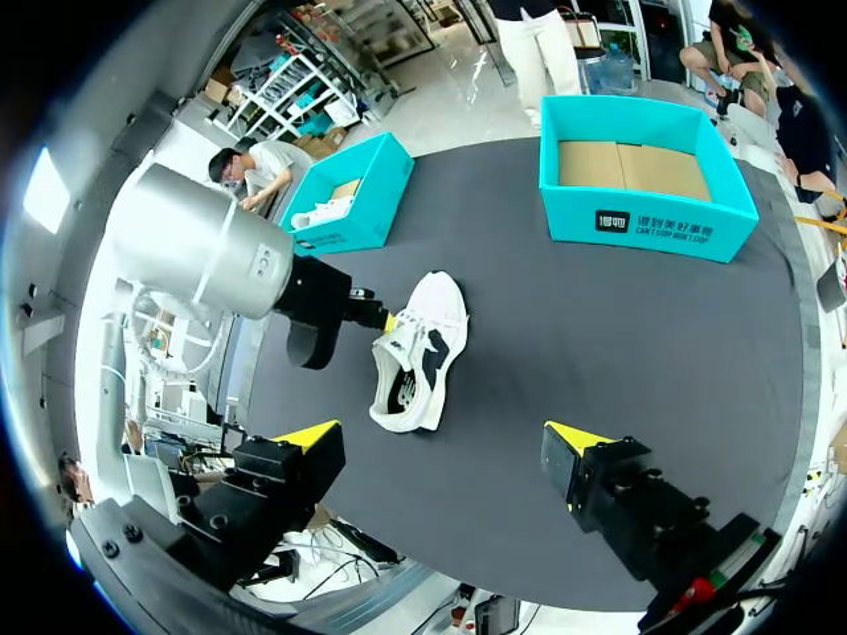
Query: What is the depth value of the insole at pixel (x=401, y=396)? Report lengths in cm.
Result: 46.1
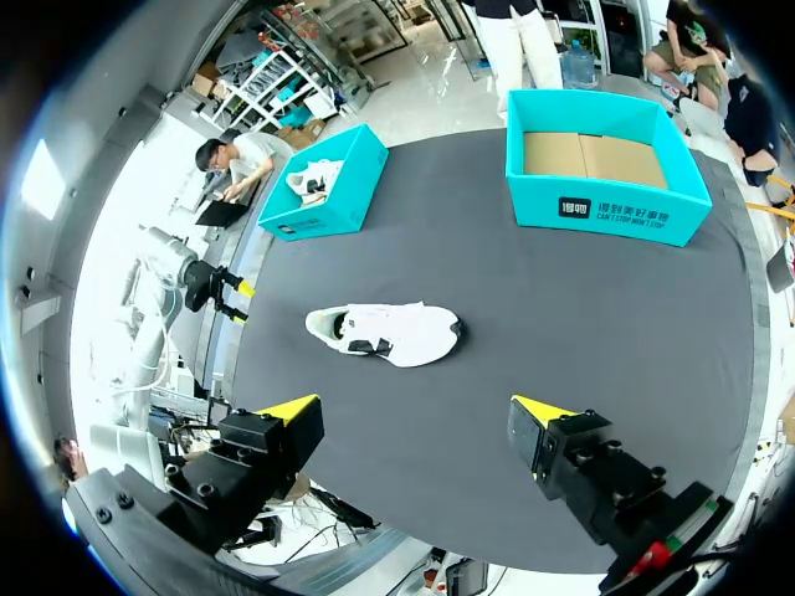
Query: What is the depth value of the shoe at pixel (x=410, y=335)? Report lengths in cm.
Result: 45.7
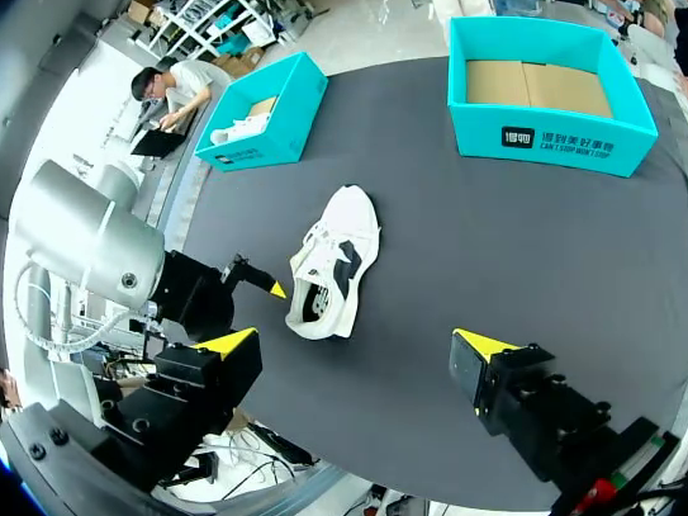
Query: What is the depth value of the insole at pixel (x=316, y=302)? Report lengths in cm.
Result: 46.3
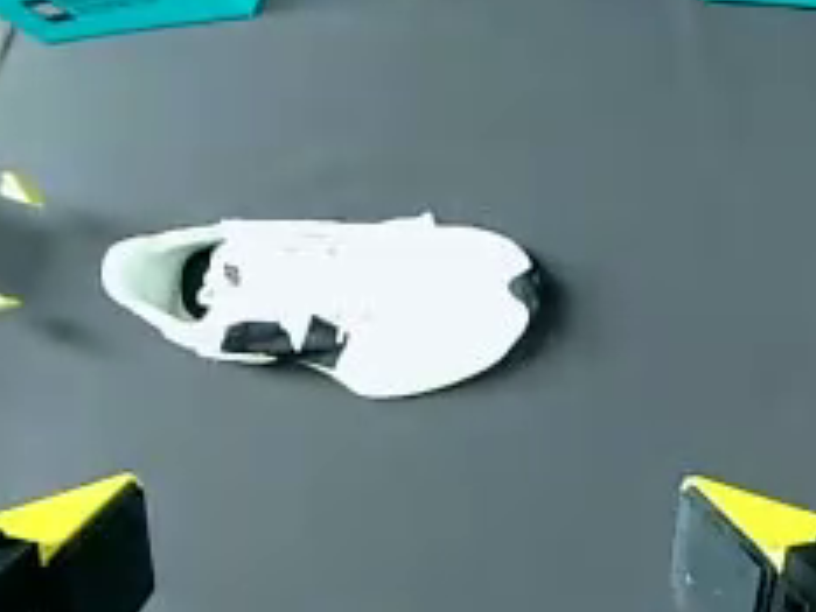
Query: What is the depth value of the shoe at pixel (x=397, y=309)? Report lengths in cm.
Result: 45.3
